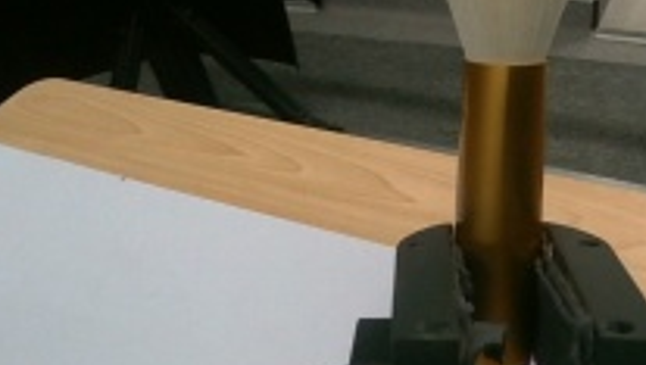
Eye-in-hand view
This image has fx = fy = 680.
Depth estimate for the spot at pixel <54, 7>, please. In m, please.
1.327 m.

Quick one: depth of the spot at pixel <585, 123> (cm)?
133.8 cm.

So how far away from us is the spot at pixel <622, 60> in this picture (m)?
1.453 m.

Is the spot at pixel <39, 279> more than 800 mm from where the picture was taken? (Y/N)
N.

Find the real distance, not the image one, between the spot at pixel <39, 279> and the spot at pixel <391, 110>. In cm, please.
120.5 cm.

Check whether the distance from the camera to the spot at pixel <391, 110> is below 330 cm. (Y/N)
Y.

